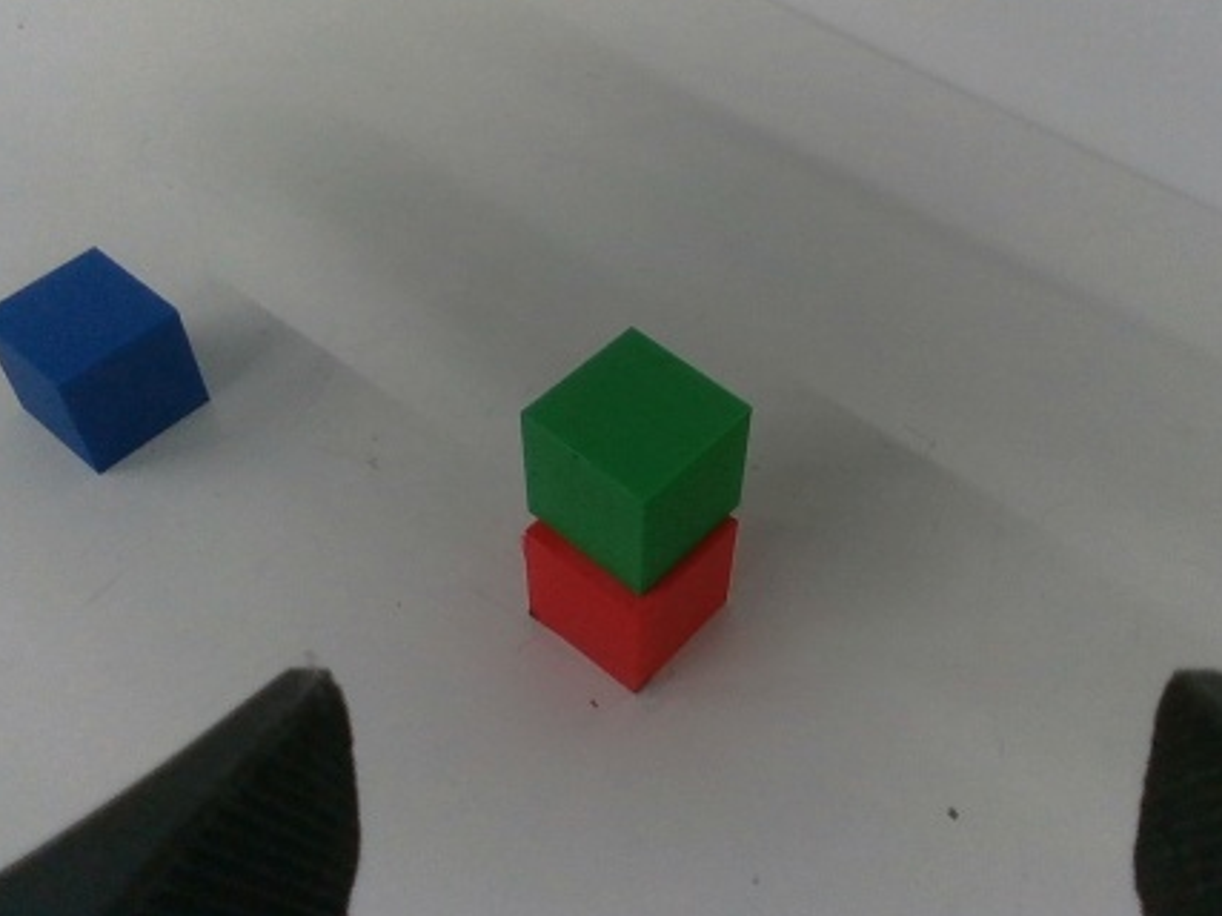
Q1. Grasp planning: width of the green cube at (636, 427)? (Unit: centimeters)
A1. 6.7 centimeters

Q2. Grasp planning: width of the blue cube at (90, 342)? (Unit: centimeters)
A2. 6.7 centimeters

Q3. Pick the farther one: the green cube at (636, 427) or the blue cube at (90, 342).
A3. the blue cube

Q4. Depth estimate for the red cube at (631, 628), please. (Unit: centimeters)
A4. 40.7 centimeters

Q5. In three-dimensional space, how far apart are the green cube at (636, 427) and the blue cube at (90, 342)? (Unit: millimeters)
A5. 213 millimeters

